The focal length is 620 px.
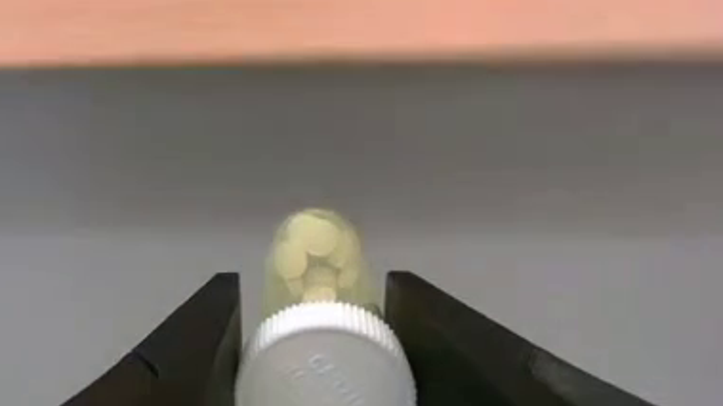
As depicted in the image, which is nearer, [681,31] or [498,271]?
[681,31]

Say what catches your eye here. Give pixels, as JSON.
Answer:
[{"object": "yellowish bottle", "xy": [321, 252]}]

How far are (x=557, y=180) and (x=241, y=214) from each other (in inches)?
4.02

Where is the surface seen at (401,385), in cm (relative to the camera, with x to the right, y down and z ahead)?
(0.5, 2.6, 8.8)

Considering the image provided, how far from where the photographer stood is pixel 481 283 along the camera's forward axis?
21.1 cm

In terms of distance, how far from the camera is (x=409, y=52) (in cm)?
15.4

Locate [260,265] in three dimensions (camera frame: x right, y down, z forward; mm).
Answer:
(-34, 21, 206)

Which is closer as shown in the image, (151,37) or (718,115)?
(151,37)

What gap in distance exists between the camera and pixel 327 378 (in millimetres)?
87

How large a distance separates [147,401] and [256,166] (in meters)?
0.14

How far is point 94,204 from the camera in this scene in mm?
199

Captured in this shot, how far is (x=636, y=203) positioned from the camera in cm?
21.0

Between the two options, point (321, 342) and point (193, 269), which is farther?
point (193, 269)

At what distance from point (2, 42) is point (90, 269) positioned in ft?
0.28

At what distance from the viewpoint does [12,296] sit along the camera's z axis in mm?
202

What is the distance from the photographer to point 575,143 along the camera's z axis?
206mm

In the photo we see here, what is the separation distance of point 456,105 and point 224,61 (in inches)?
3.18

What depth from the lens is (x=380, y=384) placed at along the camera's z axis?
0.288 feet
